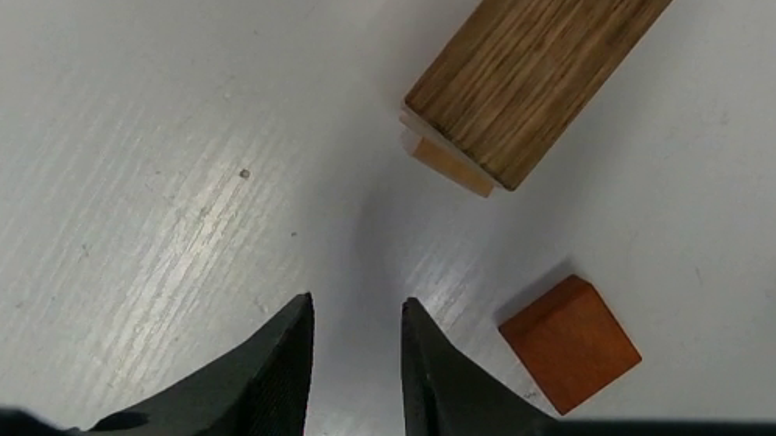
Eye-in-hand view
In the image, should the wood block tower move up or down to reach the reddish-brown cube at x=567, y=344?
down
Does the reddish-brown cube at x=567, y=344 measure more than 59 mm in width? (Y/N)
N
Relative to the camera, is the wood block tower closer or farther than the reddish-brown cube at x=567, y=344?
closer
